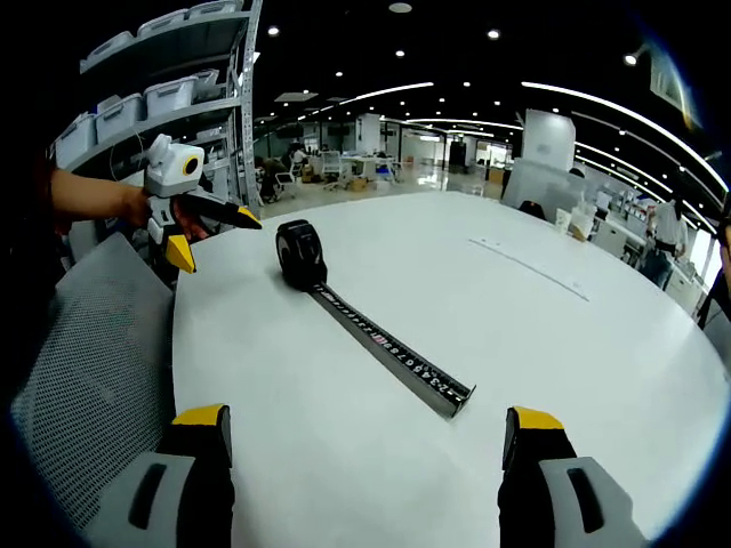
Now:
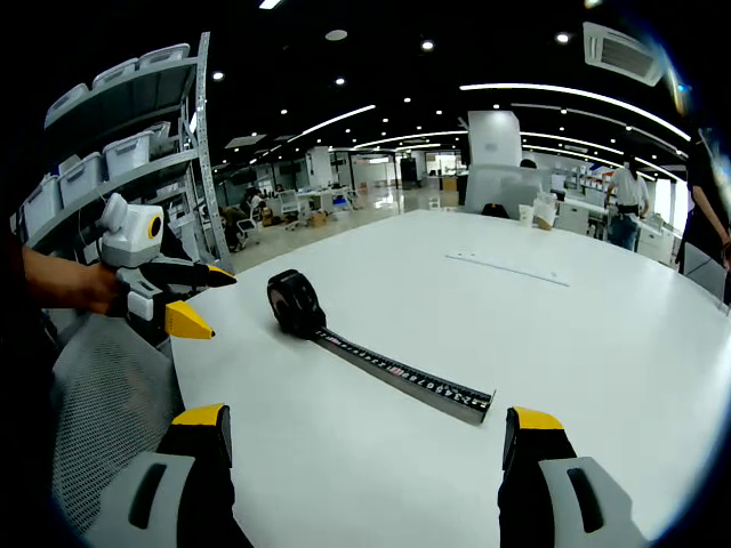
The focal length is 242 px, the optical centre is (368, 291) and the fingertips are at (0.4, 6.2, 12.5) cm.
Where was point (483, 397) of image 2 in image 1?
[461, 390]
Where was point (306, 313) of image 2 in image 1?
[308, 264]
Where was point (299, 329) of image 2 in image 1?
[298, 279]
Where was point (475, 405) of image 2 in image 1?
[450, 396]
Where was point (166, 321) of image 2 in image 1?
[166, 250]
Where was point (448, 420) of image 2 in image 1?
[418, 405]
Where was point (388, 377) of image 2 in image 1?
[371, 344]
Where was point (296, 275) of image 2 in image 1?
[305, 225]
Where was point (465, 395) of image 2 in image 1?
[443, 382]
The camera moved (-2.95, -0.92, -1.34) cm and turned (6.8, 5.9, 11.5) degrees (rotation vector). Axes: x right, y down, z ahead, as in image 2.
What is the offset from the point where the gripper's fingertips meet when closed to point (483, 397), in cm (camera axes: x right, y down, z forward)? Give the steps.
Match in image 1: (461, 390)
Lens distortion: too large to triangulate
Estimated depth ~ 18.8 cm
Right of the camera ~ 10.4 cm
Down from the camera ~ 9.7 cm
From the fingertips = (right, down, depth) - fingertips = (10.4, 9.7, 18.8) - (0.4, 6.2, 12.5) = (10.0, 3.5, 6.3) cm
Between the fingers? no
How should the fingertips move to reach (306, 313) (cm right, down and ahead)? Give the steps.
Match in image 1: (308, 264)
Lens distortion: small
Without the rotation = (308, 264) rotated by (-6.8, -5.9, -11.5) degrees = (280, 308)
Shift in x = 280 - 306 = -26 px
Pixels from centre = 280 - 368 = -88 px
Depth = (focal length * move right - pixels from centre * move ahead) / shift = (242 * (-2.95) - (-88) * (-1.34)) / (-26) = (-713.9 - 117.92) / (-26) = -831.82 / (-26) = 32.0 cm
Right of the camera ~ -8.4 cm
Down from the camera ~ 3.0 cm
From the fingertips = (right, down, depth) - fingertips = (-8.4, 3.0, 32.0) - (0.4, 6.2, 12.5) = (-8.8, -3.2, 19.5) cm
Between the fingers? no
